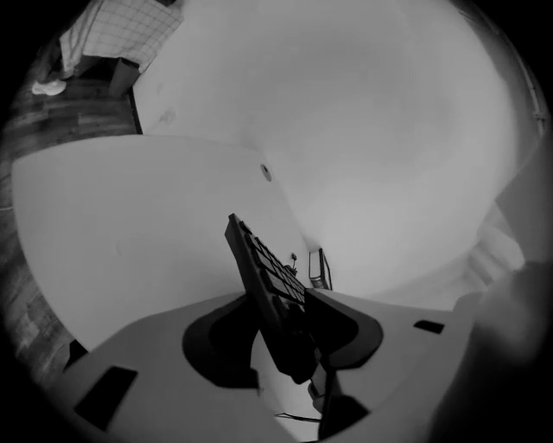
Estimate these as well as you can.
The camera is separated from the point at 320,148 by 441 millimeters.
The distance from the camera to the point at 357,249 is 585 millimeters.
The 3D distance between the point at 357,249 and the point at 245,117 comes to 784 millimeters.
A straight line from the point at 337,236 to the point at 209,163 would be 573 millimeters long.
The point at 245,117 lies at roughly 439 millimeters from the camera.
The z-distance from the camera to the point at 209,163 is 196 millimeters.
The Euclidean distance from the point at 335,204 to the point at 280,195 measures 236 millimeters.
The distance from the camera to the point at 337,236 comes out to 579 millimeters.
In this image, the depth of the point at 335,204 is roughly 520 millimeters.
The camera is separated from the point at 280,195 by 492 millimeters.
